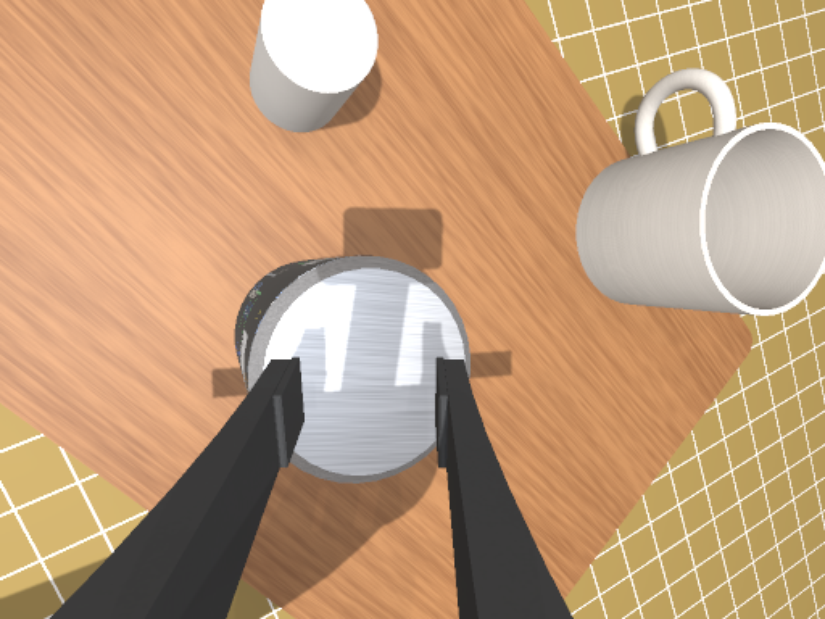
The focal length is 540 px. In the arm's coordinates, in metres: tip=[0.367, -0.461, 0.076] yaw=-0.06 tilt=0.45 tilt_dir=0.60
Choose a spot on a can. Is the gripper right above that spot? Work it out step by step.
Can: at (355, 358)
Where the gripper would land: (325, 355)
Error right in the image: about 0.009 m
Error up in the image: about -0.002 m
Image right, in the arm's axes = (cos(yaw), sin(yaw)) = (cos(-0.06), sin(-0.06)) = (0.998, -0.060)
Image up, in the arm's axes = (-sin(yaw), cos(yaw)) = (0.060, 0.998)
Move = error right * image right + error up * image up = 0.009 * (0.998, -0.060) + (-0.002) * (0.060, 0.998) = (0.009, -0.003) m
Goal = tip + move = (0.367, -0.461) + (0.009, -0.003) = (0.376, -0.464) m
Length of the move = sqrt(0.009^2 + (-0.003)^2) = 0.009 m
Lined up (within 0.02 m)? 0.009 < 0.02, so yes
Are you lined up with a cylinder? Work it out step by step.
Cylinder: at (310, 58)
Where the gripper would land: (325, 355)
Error right in the image: about 0.005 m (as if seen from straight overhead; perspective puts the point's pixel left of the landing spot)
Error up in the image: about 0.103 m
Image right, in the arm's axes = (cos(yaw), sin(yaw)) = (cos(-0.06), sin(-0.06)) = (0.998, -0.060)
Image up, in the arm's axes = (-sin(yaw), cos(yaw)) = (0.060, 0.998)
Move = error right * image right + error up * image up = 0.005 * (0.998, -0.060) + 0.103 * (0.060, 0.998) = (0.011, 0.102) m
Goal = tip + move = (0.367, -0.461) + (0.011, 0.102) = (0.378, -0.359) m
Length of the move = sqrt(0.011^2 + 0.102^2) = 0.103 m
Lined up (within 0.02 m)? 0.103 >= 0.02, so no
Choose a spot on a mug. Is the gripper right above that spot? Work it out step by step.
Mug: at (745, 218)
Where the gripper would land: (325, 355)
Error right in the image: about 0.262 m
Error up in the image: about 0.055 m
Image right, in the arm's axes = (cos(yaw), sin(yaw)) = (cos(-0.06), sin(-0.06)) = (0.998, -0.060)
Image up, in the arm's axes = (-sin(yaw), cos(yaw)) = (0.060, 0.998)
Move = error right * image right + error up * image up = 0.262 * (0.998, -0.060) + 0.055 * (0.060, 0.998) = (0.265, 0.039) m
Goal = tip + move = (0.367, -0.461) + (0.265, 0.039) = (0.632, -0.422) m
Length of the move = sqrt(0.265^2 + 0.039^2) = 0.268 m
Lined up (within 0.02 m)? 0.268 >= 0.02, so no
